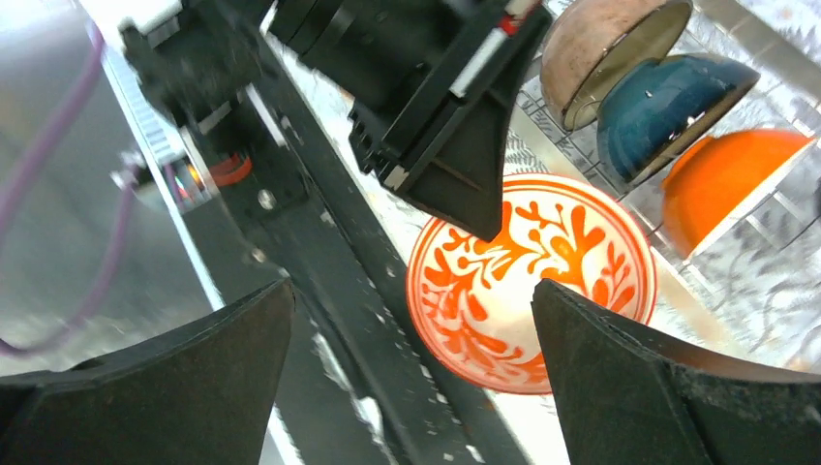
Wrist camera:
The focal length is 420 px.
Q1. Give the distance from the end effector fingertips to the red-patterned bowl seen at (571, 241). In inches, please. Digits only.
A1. 4.8

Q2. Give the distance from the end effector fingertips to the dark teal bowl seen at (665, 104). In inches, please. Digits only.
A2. 10.0

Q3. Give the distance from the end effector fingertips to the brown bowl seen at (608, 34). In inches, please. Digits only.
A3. 10.3

